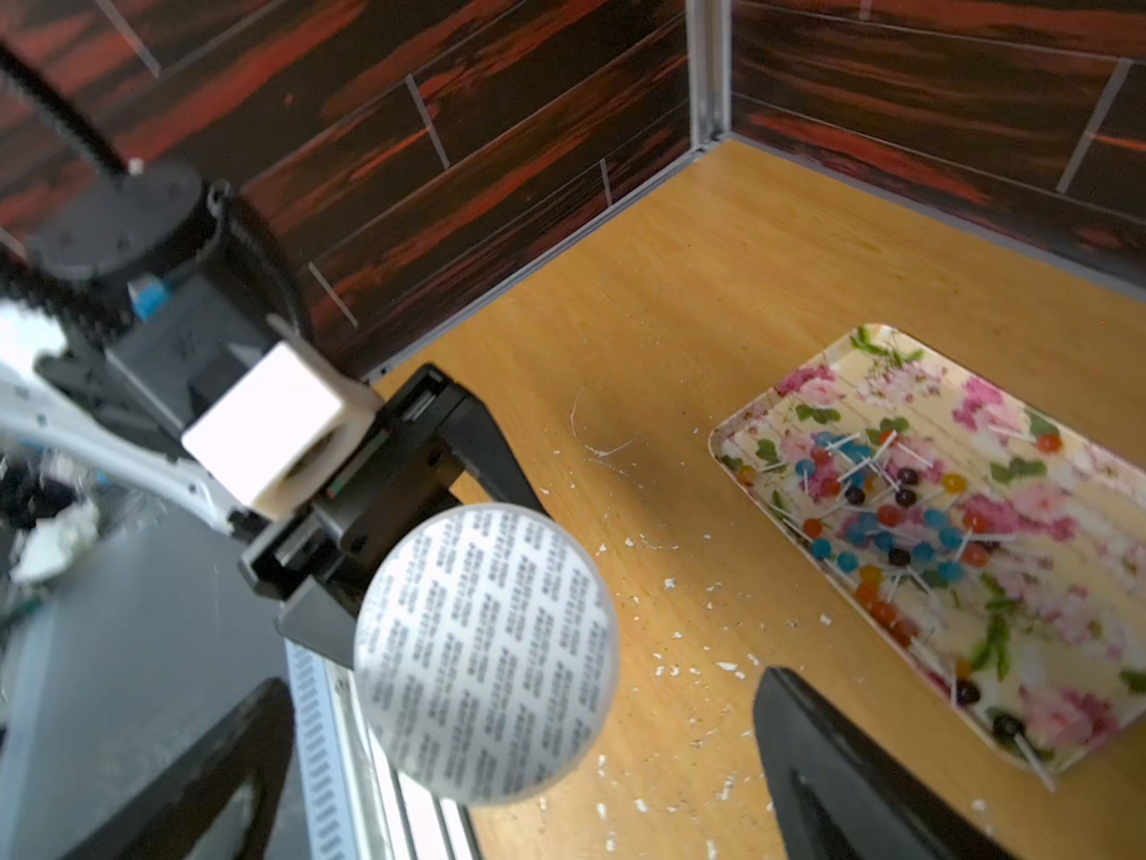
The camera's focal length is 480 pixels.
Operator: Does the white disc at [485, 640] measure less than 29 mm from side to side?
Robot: no
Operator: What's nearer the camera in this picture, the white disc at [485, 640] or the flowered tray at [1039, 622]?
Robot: the white disc
